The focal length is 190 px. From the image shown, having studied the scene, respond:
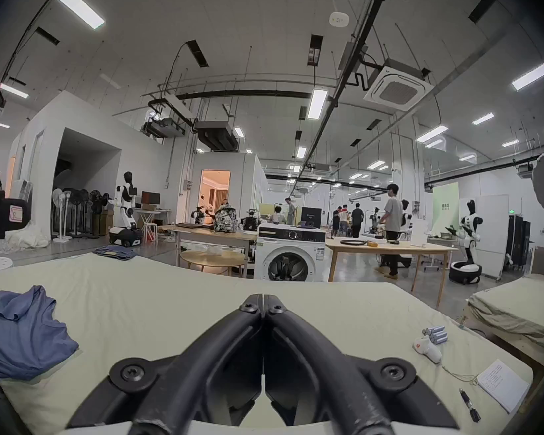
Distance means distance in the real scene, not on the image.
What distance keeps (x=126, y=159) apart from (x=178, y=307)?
17.818 feet

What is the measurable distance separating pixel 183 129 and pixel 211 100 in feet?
6.111

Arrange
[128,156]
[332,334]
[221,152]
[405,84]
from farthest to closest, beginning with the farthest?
[221,152], [128,156], [405,84], [332,334]

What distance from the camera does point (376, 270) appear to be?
366.9cm

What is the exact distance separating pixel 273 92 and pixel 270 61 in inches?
64.05

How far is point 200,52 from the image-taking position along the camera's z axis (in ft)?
12.081

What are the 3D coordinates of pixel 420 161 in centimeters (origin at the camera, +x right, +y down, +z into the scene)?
(558.6, -206.1, 544.1)

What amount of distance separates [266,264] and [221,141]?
527.9 centimetres

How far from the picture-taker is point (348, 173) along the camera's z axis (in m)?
8.658

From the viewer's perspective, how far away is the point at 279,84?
5.000 metres

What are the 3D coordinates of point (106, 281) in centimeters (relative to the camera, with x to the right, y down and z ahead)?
(-74.7, 29.8, 60.3)

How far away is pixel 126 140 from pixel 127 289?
17.745 feet

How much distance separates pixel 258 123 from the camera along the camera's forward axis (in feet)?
26.755

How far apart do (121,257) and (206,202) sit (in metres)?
6.089

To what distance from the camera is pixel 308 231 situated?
5.155 feet

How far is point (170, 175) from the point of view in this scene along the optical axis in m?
5.816

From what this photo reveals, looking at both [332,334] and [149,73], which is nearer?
[332,334]

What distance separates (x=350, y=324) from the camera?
603 millimetres

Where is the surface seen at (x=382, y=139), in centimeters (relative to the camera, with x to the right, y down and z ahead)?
(484.6, -331.4, 682.7)

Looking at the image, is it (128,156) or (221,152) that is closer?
(128,156)

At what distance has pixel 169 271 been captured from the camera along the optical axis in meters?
0.975

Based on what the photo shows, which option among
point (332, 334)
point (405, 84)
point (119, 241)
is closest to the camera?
point (332, 334)

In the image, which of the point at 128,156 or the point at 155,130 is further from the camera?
the point at 155,130
